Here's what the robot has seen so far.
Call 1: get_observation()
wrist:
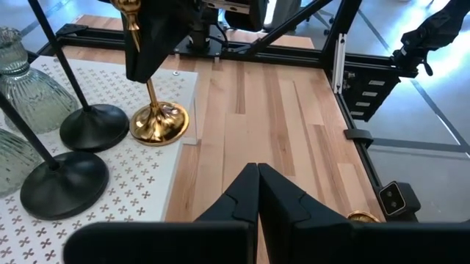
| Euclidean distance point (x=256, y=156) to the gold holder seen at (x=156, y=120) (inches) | 10.1 |
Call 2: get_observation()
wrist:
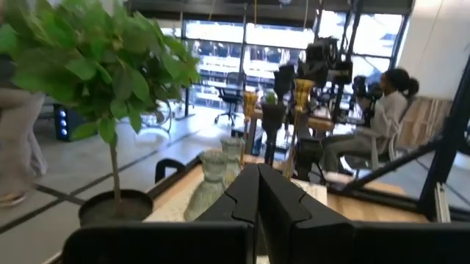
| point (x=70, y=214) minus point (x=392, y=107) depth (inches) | -16.9 |
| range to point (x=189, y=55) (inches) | 15.0 |
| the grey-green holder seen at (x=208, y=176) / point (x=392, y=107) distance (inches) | 105.2 |
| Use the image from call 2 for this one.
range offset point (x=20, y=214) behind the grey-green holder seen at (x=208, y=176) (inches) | 63.0 |
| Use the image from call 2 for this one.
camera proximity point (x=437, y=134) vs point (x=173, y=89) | point (x=173, y=89) |
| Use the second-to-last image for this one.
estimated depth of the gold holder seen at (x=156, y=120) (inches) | 10.9 |
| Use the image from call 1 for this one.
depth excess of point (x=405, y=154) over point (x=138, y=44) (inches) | 65.4 |
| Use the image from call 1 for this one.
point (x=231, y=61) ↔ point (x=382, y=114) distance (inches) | 79.8 |
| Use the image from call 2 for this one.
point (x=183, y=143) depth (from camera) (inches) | 160.3 |
